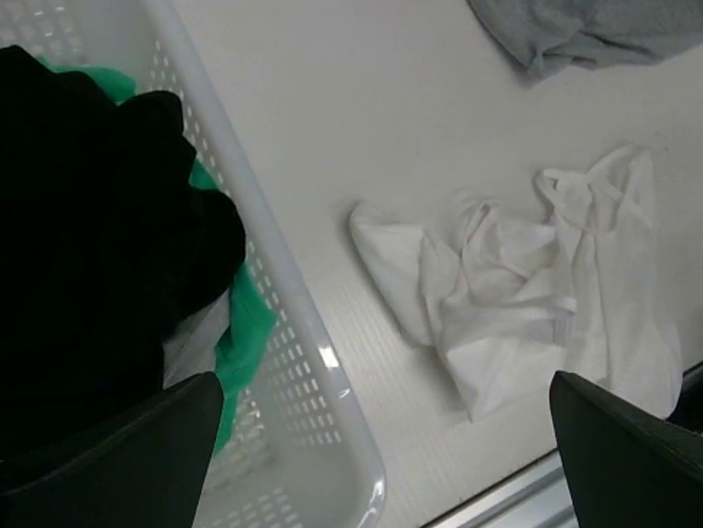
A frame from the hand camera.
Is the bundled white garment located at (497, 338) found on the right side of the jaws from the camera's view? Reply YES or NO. YES
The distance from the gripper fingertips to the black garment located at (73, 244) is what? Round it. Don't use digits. eighteen centimetres
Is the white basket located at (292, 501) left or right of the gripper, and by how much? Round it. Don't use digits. left six centimetres
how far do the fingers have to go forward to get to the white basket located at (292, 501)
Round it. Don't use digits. five centimetres
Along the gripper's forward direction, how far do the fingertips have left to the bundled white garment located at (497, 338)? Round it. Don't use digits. sixteen centimetres
